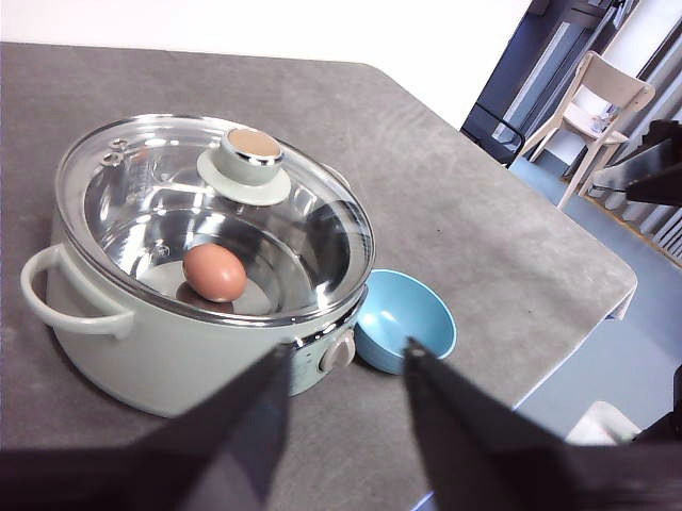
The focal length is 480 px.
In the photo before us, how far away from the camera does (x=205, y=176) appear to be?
0.343 metres

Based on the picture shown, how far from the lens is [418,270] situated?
2.108 feet

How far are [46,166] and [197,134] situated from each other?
0.215 meters

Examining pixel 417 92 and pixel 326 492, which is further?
pixel 417 92

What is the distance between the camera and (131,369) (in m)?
0.316

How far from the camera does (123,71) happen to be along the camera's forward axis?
73.0cm

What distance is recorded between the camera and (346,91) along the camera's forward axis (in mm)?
1018

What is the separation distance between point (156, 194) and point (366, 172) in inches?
16.53

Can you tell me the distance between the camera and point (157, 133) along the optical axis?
0.408 metres

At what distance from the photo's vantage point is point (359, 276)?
0.388 meters

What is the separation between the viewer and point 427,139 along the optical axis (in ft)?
3.207

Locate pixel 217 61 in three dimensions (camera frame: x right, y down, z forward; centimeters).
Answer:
(-23.9, -35.6, 88.6)

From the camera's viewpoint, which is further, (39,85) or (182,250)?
(39,85)

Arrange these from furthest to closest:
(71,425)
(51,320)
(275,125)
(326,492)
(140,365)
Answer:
1. (275,125)
2. (326,492)
3. (71,425)
4. (140,365)
5. (51,320)

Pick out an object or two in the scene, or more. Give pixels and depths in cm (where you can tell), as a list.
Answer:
- brown egg [215,273]: 38.9 cm
- chair [613,82]
- plate [402,318]: 52.7 cm
- steamer [191,318]: 28.6 cm

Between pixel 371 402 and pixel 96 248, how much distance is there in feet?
0.903

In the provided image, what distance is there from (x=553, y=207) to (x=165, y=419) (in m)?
0.833

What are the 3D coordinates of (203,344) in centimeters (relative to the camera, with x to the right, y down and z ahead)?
(-9.0, 5.4, 29.7)
